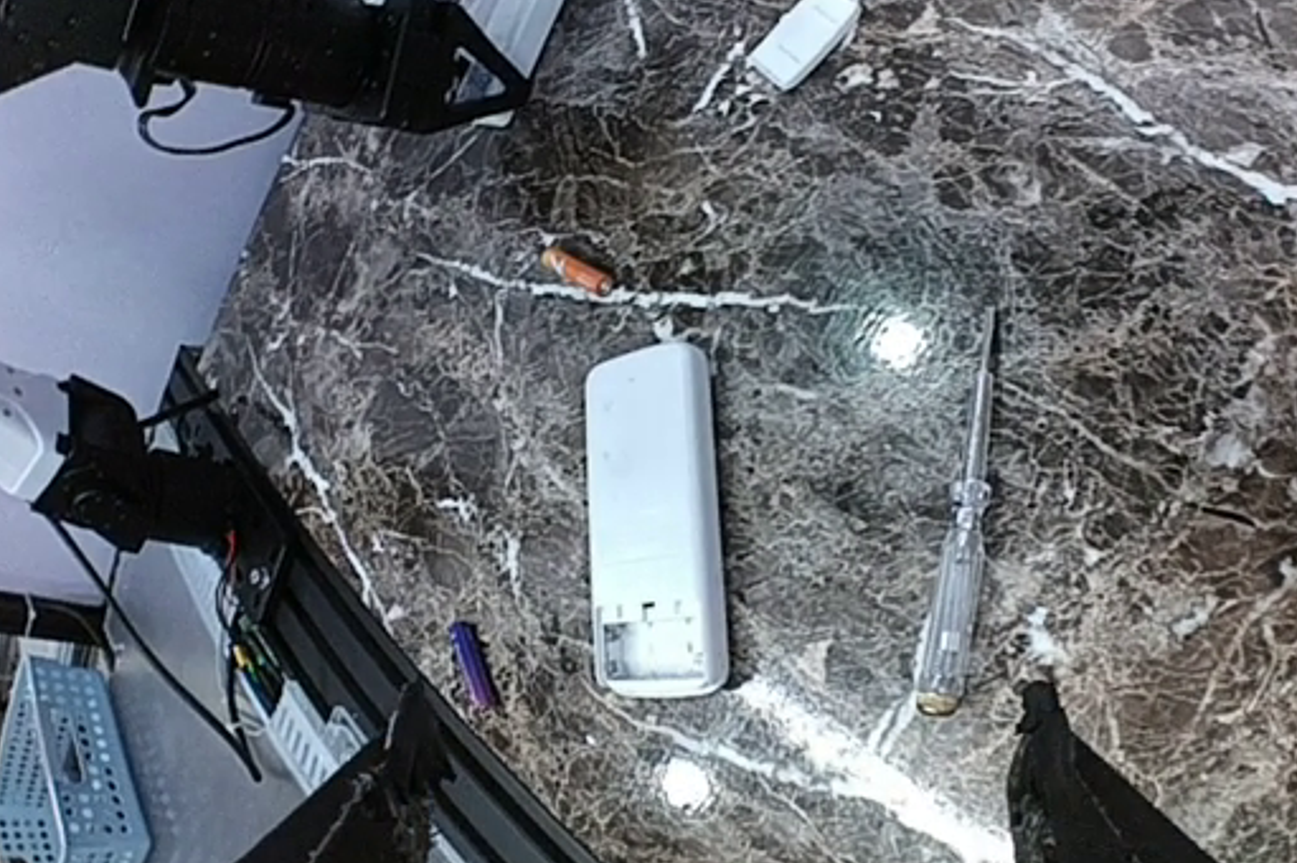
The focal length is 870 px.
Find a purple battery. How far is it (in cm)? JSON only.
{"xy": [475, 676], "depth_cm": 35.8}
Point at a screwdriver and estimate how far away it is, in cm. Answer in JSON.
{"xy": [945, 643], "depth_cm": 24.9}
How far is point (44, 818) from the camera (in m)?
0.63
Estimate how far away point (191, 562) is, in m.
0.56
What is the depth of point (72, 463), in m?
0.40
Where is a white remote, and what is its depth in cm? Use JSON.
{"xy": [651, 435], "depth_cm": 32.5}
